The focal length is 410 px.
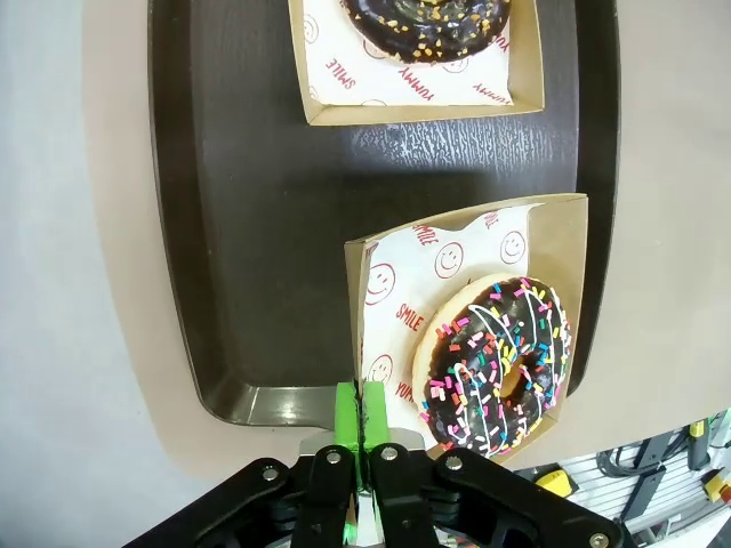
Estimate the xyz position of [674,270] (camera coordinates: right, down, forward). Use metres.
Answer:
(0.262, -0.008, 0.280)

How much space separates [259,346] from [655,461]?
2.366 feet

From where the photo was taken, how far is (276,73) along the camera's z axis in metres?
0.22

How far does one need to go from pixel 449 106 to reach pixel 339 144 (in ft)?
0.23

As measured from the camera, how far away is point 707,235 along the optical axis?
271mm

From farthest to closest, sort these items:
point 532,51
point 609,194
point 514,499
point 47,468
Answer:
point 47,468 → point 609,194 → point 532,51 → point 514,499

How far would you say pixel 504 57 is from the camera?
0.21 metres

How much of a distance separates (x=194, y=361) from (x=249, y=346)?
4.1 cm

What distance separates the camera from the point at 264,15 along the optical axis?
20.8cm

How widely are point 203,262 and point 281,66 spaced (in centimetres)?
13.3

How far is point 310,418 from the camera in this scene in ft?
0.94

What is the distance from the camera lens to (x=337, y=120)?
20.2 centimetres

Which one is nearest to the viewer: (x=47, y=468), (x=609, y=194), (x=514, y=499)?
(x=514, y=499)

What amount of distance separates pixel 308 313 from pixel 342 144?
112mm

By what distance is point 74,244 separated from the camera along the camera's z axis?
25.3cm

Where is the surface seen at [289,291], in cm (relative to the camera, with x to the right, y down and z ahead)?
(-4.9, 0.8, 26.9)

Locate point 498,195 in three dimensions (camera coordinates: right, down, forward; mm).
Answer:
(86, -53, 252)

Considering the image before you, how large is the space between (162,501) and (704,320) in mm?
578

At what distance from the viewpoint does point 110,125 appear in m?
0.23

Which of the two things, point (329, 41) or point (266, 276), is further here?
point (266, 276)

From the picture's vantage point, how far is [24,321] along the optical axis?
10.75 inches

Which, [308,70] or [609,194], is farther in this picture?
[609,194]
